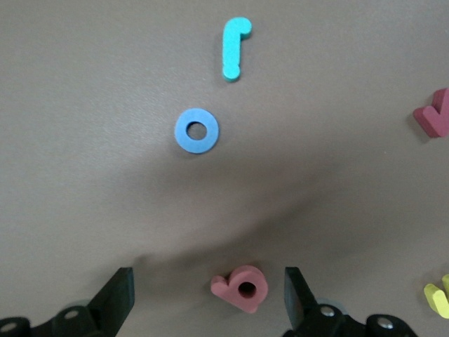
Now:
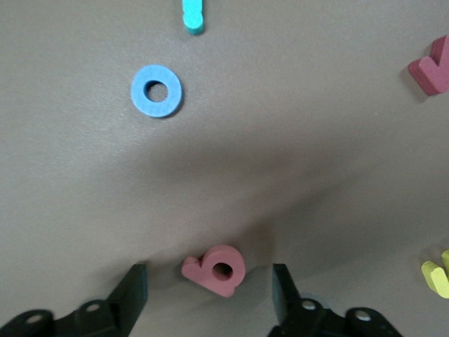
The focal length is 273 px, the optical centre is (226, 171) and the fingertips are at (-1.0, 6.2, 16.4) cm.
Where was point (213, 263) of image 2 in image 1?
[239, 282]
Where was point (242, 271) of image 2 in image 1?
[264, 290]
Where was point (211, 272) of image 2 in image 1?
[237, 291]
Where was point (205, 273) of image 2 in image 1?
[232, 291]
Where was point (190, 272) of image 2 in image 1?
[218, 290]
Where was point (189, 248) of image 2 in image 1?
[217, 267]
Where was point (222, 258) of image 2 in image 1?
[247, 277]
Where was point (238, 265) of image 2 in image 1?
[261, 284]
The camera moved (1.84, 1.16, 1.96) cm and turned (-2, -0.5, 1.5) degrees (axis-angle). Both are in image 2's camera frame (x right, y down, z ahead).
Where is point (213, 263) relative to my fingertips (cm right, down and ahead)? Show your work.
Same point in image 1: (239, 282)
Lens distortion: small
Corrected for the turn = (239, 282) rotated by (2, 0.5, -1.5) degrees = (244, 271)
Parallax in x = 244 − 213 = 31 px
Pixels from centre = 244 − 226 = 18 px
Depth = (focal length × move right − pixels from centre × move ahead) / parallax = (273 × 1.84 − 18 × 1.96) / 31 = (502.32 − 35.28) / 31 = 467.04 / 31 = 15.1 cm
Right of the camera = (x − centre x) × depth / focal length = (213 − 226) × 15.1 / 273 = -0.7 cm
Down from the camera = (y − centre y) × depth / focal length = (263 − 171) × 15.1 / 273 = 5.1 cm
Offset = (right, down, depth) − fingertips = (-0.7, 5.1, 15.1) − (-1.0, 6.2, 16.4) = (0.3, -1.1, -1.3) cm
Would closing now pinch that exact spot? maybe
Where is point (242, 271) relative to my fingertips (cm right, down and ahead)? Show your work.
Same point in image 1: (264, 290)
Lens distortion: small
Corrected for the turn = (264, 290) rotated by (2, 0.5, -1.5) degrees = (269, 278)
Parallax in x = 269 − 242 = 27 px
Pixels from centre = 269 − 226 = 43 px
Depth = (focal length × move right − pixels from centre × move ahead) / parallax = (273 × 1.84 − 43 × 1.96) / 27 = (502.32 − 84.28) / 27 = 418.04 / 27 = 15.5 cm
Right of the camera = (x − centre x) × depth / focal length = (242 − 226) × 15.5 / 273 = 0.9 cm
Down from the camera = (y − centre y) × depth / focal length = (271 − 171) × 15.5 / 273 = 5.7 cm
Offset = (right, down, depth) − fingertips = (0.9, 5.7, 15.5) − (-1.0, 6.2, 16.4) = (1.9, -0.5, -0.9) cm
Would closing now pinch that exact spot? yes
